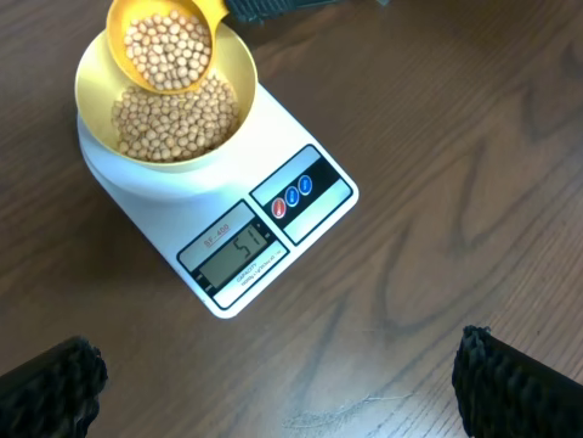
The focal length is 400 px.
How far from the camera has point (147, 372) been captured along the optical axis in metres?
0.284

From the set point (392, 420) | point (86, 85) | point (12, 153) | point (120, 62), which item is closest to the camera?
point (120, 62)

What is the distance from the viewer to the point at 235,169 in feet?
1.012

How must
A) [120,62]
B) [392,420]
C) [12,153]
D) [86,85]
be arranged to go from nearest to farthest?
[120,62], [86,85], [392,420], [12,153]

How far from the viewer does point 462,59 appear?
39.4 centimetres

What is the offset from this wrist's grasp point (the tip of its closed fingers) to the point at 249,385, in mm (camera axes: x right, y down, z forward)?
(-27, 89, 194)

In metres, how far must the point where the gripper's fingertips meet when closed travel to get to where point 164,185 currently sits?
0.216

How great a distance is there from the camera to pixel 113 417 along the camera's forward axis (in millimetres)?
273

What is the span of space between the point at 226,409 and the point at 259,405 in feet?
0.078

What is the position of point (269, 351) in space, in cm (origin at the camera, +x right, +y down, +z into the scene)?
(-1.7, 10.0, 29.8)

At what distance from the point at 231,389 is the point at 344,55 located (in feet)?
1.023

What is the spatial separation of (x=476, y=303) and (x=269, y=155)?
0.682 ft

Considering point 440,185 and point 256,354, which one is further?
point 440,185

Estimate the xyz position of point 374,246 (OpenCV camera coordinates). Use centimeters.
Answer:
(6.9, 2.3, 33.0)

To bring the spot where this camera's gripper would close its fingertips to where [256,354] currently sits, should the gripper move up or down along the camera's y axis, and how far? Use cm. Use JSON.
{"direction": "down", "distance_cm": 6.8}

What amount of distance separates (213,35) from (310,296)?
0.647ft

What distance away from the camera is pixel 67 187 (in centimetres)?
31.5

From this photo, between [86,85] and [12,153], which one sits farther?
[12,153]

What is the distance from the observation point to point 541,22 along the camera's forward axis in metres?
0.419

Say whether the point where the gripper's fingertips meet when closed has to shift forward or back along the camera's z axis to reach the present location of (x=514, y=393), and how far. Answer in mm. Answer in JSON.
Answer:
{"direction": "back", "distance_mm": 19}

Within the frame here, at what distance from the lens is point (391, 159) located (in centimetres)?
35.4

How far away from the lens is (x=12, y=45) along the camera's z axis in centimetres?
34.5

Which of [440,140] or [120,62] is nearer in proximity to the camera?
[120,62]

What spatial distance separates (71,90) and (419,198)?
0.320 meters

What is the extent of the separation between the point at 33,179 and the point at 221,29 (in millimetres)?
194

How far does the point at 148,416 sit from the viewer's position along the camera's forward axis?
276mm

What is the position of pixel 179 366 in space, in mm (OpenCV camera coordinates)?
(-83, 109, 288)
